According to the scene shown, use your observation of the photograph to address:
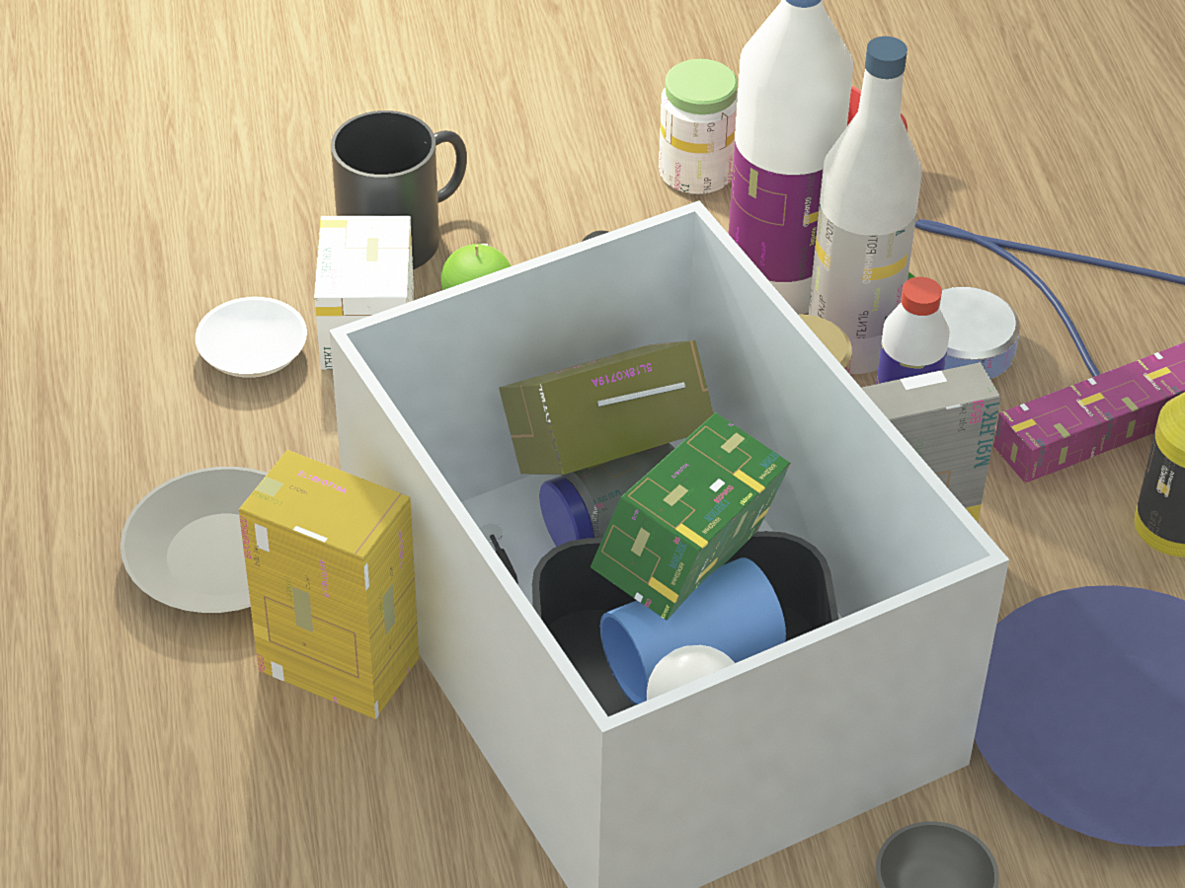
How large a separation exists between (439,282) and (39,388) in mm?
343

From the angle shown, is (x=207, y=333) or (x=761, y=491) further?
(x=207, y=333)

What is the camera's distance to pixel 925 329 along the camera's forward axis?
1980 millimetres

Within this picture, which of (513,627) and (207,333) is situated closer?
(513,627)

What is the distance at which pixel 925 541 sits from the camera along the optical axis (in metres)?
1.756

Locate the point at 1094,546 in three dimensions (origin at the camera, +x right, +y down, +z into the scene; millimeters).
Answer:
(384, 78, 1981)

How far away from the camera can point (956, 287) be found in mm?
2129

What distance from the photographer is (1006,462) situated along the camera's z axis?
2.040m

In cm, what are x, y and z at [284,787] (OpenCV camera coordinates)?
(-21.5, 24.1, 181.3)

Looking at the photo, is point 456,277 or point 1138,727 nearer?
point 1138,727

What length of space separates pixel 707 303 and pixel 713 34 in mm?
548

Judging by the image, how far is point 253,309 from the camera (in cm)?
212.9

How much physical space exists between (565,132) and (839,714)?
78.9 cm

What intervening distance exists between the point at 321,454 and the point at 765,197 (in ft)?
1.337

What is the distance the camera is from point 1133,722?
73.14 inches

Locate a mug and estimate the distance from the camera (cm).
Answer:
(705, 619), 178.6 cm

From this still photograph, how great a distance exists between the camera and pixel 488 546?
167.8 cm

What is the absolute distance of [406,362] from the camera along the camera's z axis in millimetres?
1864
